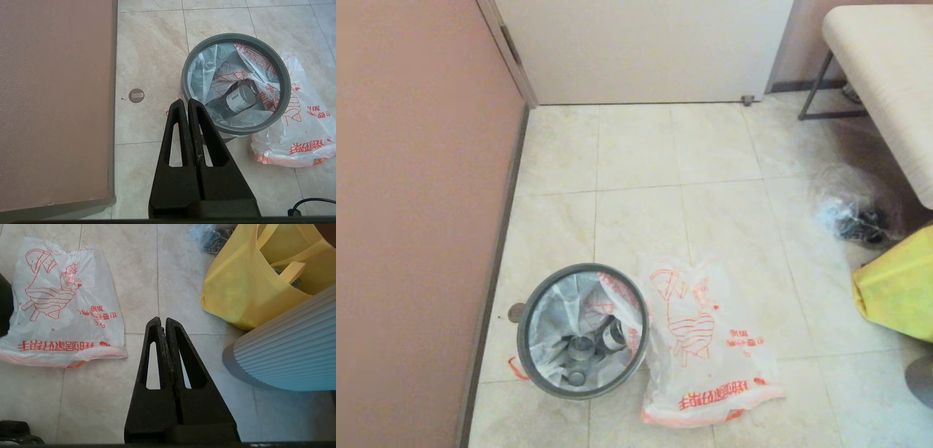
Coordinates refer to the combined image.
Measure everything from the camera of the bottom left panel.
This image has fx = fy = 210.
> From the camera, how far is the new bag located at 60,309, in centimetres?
61.1 cm
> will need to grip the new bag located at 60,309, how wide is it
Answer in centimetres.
31.7 cm
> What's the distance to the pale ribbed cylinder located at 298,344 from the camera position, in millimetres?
382 mm
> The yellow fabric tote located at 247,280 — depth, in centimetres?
54.0 cm
